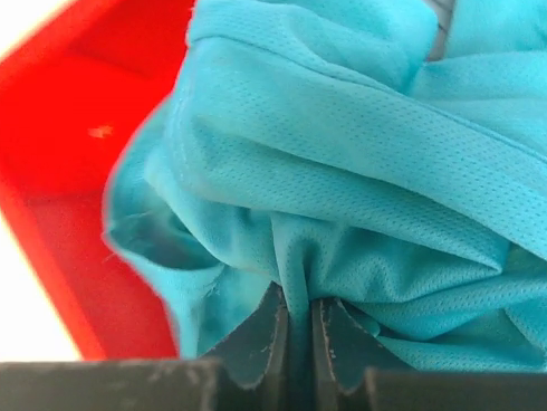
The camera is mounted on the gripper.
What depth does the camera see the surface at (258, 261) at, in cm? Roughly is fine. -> 12 cm
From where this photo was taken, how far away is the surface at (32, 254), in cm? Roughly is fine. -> 21 cm
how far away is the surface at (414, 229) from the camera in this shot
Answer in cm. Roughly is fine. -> 10 cm
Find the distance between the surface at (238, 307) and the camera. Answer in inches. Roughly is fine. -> 6 in
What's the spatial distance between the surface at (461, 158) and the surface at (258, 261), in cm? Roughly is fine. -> 6 cm
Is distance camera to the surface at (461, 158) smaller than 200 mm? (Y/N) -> Y
